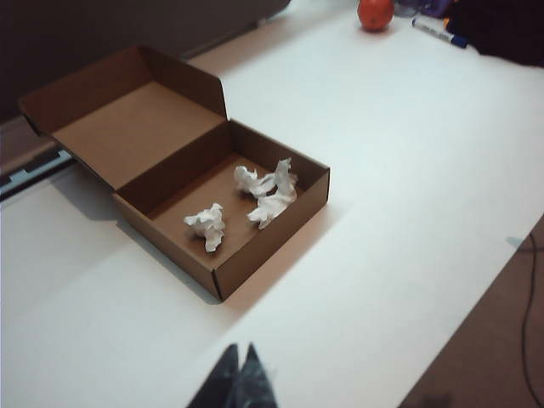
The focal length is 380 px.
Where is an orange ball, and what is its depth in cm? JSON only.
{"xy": [374, 14], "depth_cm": 84.0}
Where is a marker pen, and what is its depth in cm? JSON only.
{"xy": [439, 31], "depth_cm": 84.9}
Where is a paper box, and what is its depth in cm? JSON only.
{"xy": [255, 263], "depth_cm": 45.2}
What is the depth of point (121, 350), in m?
0.405
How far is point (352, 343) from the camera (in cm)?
39.8
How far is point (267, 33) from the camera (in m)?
0.900
